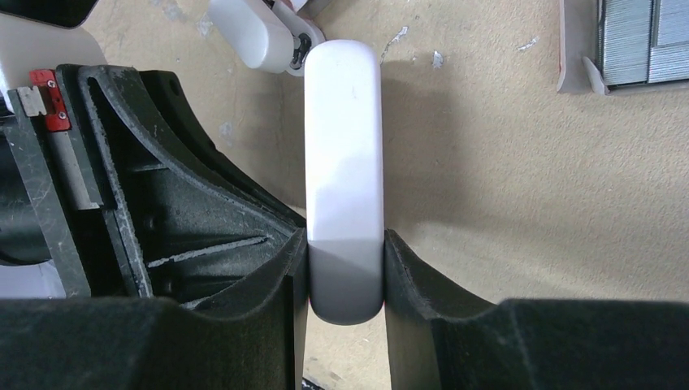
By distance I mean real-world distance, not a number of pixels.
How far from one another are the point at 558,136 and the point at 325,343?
19.4 centimetres

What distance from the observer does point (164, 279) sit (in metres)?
0.149

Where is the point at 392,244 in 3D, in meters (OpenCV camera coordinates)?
(0.014, 0.015, 0.123)

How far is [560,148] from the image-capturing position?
14.1 cm

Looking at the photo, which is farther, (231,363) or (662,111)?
(662,111)

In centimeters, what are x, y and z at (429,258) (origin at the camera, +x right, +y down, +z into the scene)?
(4.1, 3.0, 18.6)

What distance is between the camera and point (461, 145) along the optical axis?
0.528 feet

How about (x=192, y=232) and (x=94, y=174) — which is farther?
(x=192, y=232)

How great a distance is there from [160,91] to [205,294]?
92 mm

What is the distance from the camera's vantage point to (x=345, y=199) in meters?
0.125

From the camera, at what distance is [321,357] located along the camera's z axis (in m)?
0.254

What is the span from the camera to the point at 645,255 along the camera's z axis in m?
0.135

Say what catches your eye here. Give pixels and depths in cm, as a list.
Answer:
- stapler (343, 162): 12.5 cm
- staples (626, 41): 11.9 cm
- bench (504, 204): 15.8 cm

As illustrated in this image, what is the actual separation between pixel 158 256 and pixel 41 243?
0.045 meters

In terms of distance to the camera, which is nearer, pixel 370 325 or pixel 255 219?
pixel 255 219

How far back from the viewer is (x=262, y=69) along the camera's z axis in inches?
6.40

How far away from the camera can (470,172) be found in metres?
0.162

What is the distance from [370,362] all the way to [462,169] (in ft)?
0.470
